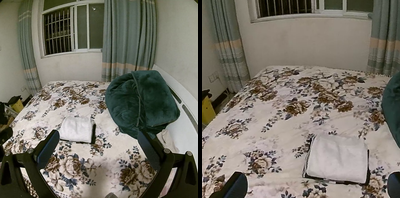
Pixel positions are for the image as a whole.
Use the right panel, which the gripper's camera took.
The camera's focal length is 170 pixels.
true width of the folded white garment located at [337, 157] ... 26.7 centimeters
dist the folded white garment located at [337, 157] to the floral bedspread located at [287, 111] ... 49.3 centimeters
the floral bedspread located at [287, 111] depth (from camera) ... 105.9 centimeters
depth at the folded white garment located at [337, 157] ... 71.0 centimeters
